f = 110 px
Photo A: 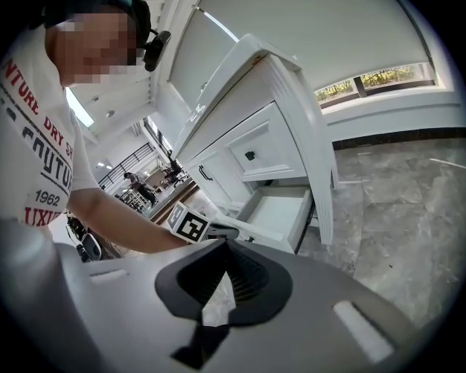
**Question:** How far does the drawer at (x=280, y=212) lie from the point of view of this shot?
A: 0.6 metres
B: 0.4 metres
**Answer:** B

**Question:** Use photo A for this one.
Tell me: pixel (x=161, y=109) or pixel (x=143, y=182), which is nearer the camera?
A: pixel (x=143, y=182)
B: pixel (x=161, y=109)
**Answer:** B

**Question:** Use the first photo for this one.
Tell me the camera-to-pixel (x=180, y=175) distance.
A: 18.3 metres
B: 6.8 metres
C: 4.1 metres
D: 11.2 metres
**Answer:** C

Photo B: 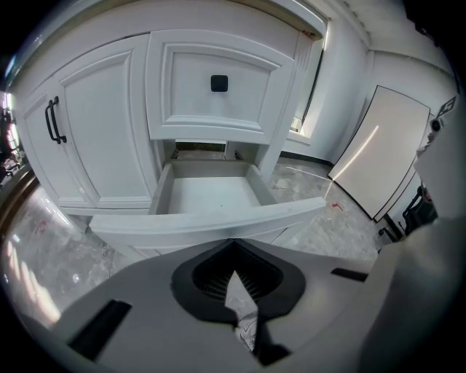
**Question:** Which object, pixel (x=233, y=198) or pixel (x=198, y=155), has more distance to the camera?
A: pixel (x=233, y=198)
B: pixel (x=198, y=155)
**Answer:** B

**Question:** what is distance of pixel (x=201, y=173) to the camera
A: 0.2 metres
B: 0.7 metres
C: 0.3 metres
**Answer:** C

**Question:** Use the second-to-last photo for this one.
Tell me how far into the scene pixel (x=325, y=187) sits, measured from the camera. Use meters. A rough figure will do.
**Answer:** 0.3 metres

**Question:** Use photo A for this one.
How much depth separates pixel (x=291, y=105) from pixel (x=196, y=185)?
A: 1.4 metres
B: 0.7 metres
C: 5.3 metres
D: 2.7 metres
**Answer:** D

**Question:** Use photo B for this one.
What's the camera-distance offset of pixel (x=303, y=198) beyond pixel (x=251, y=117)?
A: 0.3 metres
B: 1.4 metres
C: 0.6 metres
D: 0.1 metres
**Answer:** C

